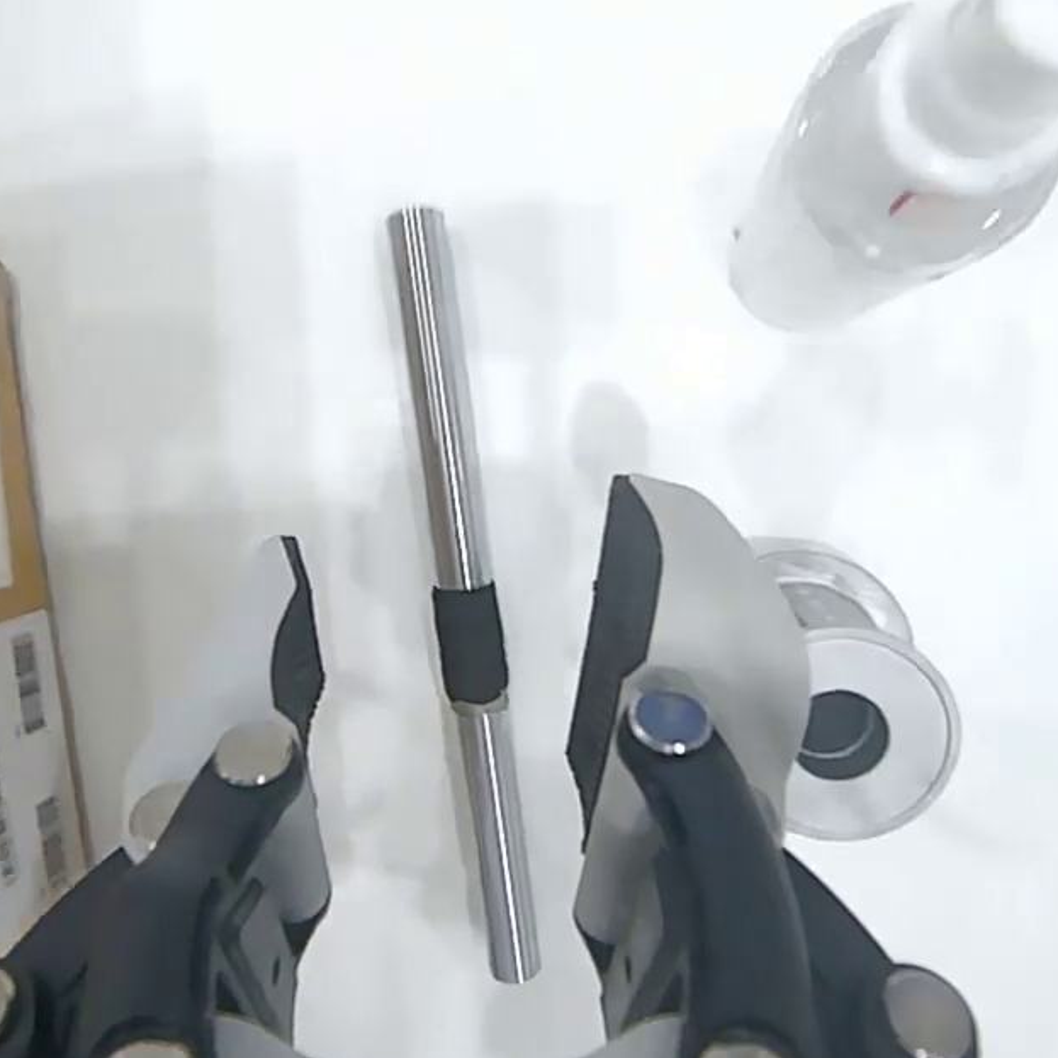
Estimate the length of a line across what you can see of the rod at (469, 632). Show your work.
Real size ≈ 22.3 cm
Endpoints: (416, 205), (513, 982)
Apparent size = sqrt((513 - 416)^2 + (982 - 205)^2) = 783 px
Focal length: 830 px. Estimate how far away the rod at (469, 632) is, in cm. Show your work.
Depth = focal length * real size / apparent size = 830 * 22.3 / 783 = 23.6 cm
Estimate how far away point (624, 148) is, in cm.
21.7
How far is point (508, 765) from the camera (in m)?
0.241
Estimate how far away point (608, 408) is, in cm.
22.7
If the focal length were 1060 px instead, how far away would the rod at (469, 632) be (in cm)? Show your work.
Depth = focal length * real size / apparent size = 1060 * 22.3 / 783 = 30.2 cm
